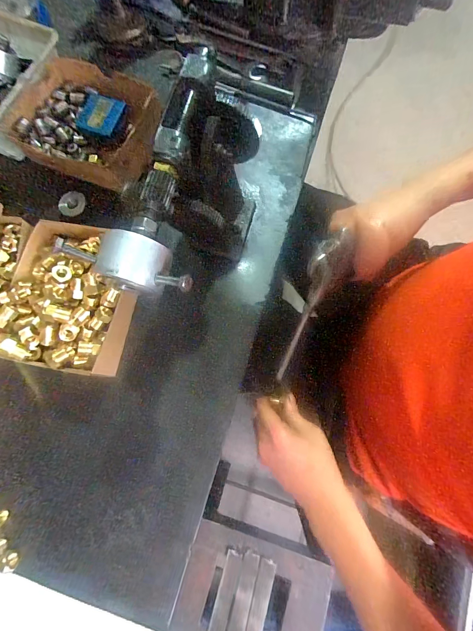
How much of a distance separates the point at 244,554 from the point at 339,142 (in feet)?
4.29

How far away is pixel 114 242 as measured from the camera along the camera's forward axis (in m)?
0.19

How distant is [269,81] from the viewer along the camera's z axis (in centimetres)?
42.9

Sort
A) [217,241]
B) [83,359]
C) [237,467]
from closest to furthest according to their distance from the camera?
[83,359], [217,241], [237,467]

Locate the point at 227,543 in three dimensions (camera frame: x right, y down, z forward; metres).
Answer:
(-0.015, 0.375, 0.506)

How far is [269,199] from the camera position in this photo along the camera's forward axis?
396 mm

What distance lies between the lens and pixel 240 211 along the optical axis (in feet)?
1.26

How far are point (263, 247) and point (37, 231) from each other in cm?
25.8

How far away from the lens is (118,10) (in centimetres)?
42.5

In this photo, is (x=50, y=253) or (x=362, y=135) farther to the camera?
(x=362, y=135)

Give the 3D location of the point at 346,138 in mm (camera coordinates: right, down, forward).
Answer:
(421, -678, 1181)

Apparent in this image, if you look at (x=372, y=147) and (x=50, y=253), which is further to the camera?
(x=372, y=147)

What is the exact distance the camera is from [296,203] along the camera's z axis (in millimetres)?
402

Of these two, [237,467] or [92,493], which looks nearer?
[92,493]

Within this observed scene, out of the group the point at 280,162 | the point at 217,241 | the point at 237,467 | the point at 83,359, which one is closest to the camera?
the point at 83,359

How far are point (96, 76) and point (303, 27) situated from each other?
0.30 m

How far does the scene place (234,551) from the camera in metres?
0.50

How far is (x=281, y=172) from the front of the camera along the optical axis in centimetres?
41.1

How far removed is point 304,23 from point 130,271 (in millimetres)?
487

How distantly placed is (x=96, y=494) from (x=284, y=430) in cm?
21.0

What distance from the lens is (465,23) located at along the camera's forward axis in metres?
1.02

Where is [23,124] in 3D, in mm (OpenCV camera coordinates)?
(-270, -242, 389)

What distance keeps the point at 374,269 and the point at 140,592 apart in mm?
405
